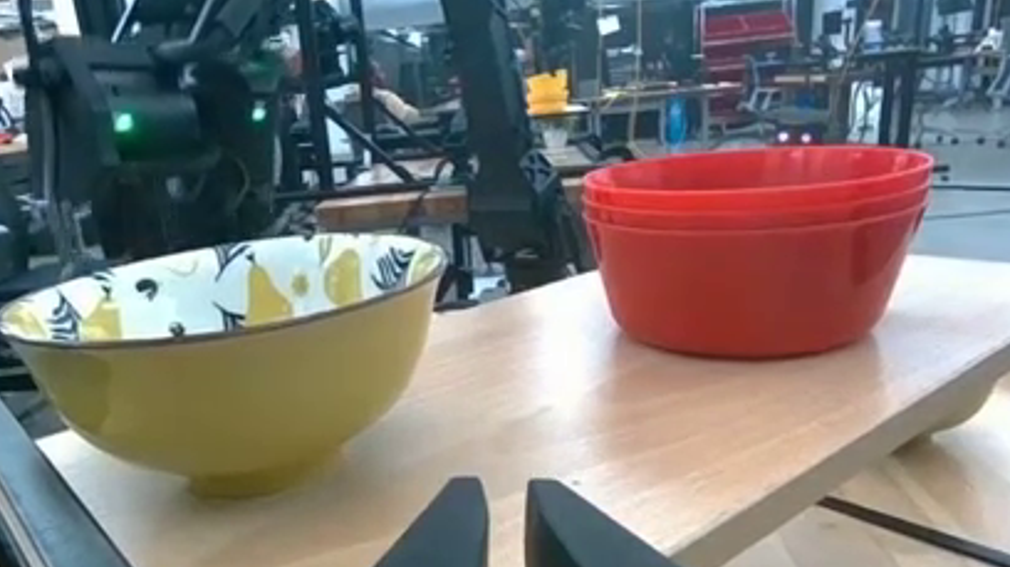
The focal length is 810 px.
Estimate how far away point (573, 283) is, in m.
0.405
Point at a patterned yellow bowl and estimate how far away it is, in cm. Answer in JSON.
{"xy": [221, 355], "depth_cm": 16.8}
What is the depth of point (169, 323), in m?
0.255
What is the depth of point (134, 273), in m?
0.255
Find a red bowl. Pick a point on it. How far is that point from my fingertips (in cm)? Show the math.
Where the fingertips would meet: pixel (508, 538), depth ≈ 10.9 cm
Red bowl: pixel (721, 293), depth ≈ 26.6 cm
Forward = object depth - fingertip depth = 26.6 - 10.9 = 15.7 cm
Right of the fingertips ≈ 8.6 cm
Down from the fingertips ≈ -5.4 cm
Total distance = √(forward² + right² + down²) = √(15.7² + 8.6² + (-5.4)²) = 18.7 cm
